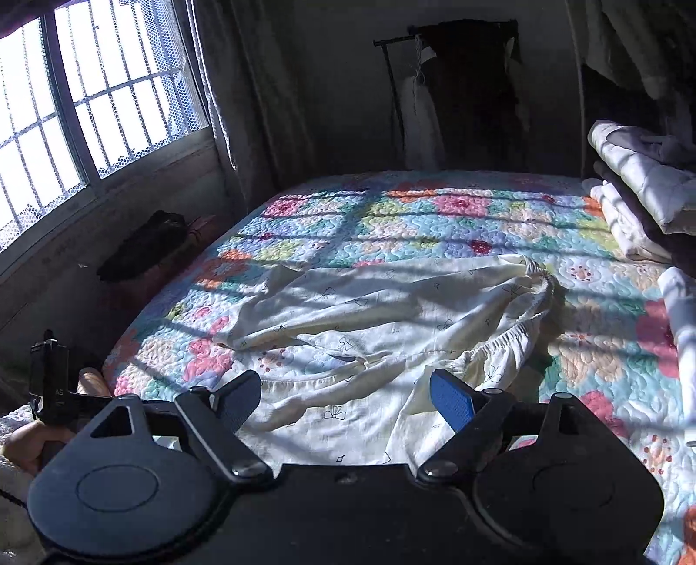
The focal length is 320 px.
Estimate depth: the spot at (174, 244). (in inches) 34.8in
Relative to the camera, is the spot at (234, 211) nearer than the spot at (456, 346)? No
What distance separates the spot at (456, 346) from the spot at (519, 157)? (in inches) 42.0in
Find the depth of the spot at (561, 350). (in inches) 14.8in
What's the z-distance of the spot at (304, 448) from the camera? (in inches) 14.5in
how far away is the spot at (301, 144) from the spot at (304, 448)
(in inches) 53.7in
